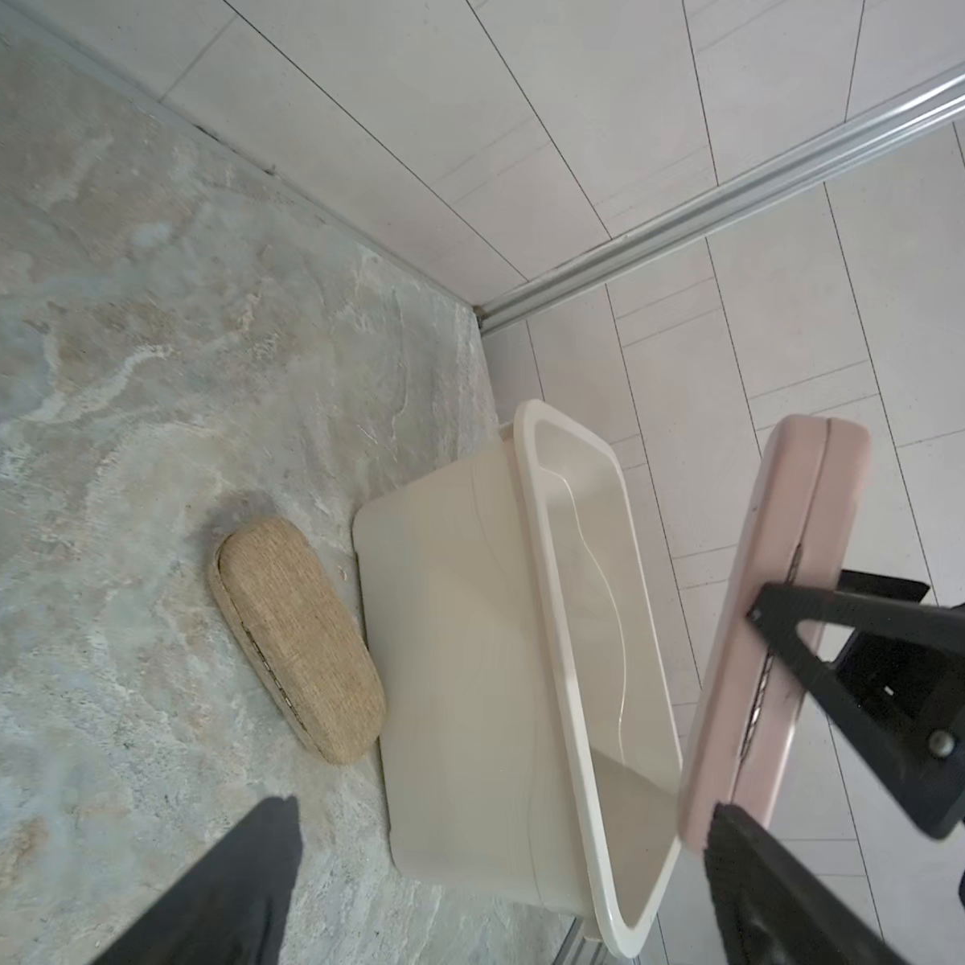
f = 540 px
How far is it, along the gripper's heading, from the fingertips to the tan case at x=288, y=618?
0.197 m
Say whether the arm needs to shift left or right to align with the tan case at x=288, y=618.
Left
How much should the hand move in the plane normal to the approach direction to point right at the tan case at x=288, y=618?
0.133 m left and 0.113 m down
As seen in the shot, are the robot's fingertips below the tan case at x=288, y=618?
Yes
